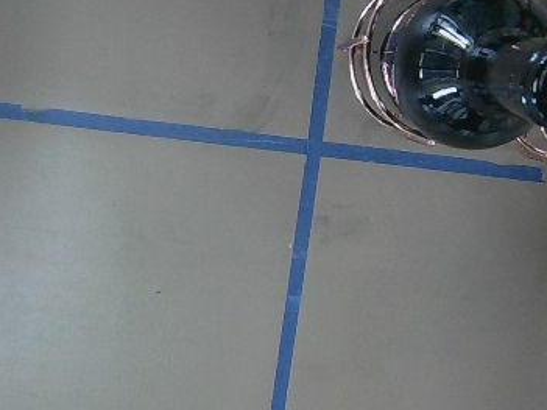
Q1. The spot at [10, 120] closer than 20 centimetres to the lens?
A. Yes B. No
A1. B

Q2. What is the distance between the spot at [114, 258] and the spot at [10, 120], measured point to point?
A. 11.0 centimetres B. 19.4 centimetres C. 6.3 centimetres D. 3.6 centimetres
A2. A

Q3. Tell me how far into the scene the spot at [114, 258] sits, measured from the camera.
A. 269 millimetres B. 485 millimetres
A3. B

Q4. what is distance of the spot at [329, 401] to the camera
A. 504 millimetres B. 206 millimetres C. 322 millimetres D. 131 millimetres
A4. A

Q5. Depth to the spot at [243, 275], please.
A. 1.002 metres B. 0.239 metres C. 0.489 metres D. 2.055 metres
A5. C

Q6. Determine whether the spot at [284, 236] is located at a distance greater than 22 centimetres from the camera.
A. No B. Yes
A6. B

